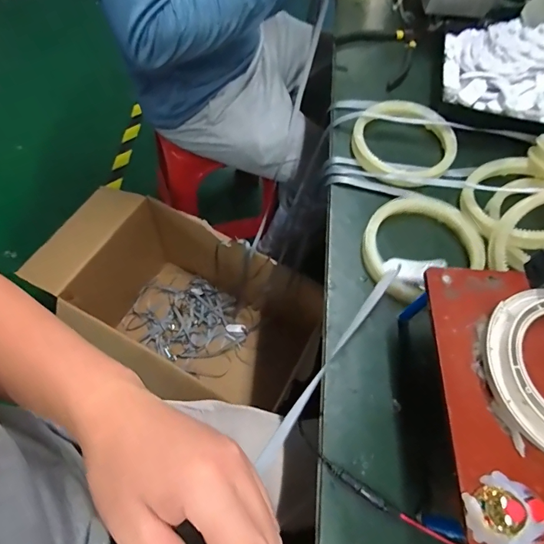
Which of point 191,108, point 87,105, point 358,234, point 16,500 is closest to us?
point 16,500

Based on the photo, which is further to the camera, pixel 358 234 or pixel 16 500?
pixel 358 234

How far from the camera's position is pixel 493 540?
216 millimetres

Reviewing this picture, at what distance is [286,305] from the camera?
1.08 metres

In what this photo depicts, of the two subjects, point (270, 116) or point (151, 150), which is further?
point (151, 150)

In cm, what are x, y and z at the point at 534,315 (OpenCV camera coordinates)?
(19.1, 3.4, 28.0)

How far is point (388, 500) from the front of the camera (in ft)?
0.98

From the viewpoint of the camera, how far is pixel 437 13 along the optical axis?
59.1 cm

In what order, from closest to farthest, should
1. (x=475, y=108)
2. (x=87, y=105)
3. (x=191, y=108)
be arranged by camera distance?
(x=475, y=108) → (x=191, y=108) → (x=87, y=105)

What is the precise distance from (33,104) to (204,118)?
114.8cm

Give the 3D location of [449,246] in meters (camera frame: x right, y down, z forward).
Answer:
(0.204, -0.027, 0.447)

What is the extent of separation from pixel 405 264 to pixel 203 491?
0.974 feet

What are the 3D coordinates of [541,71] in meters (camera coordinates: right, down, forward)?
(0.342, -0.251, 0.514)

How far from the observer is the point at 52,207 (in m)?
1.65

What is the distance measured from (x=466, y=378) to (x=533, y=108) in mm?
396

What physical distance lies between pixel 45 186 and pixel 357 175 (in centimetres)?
159.3

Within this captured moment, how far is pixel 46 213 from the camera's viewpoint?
5.388 ft

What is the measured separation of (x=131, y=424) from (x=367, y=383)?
0.22 meters

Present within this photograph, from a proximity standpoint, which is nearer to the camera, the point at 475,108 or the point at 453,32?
the point at 475,108

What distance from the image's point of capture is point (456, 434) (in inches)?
9.83

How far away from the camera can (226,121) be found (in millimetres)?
770

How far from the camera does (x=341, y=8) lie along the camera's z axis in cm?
68.2

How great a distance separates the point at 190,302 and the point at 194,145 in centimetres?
49.7
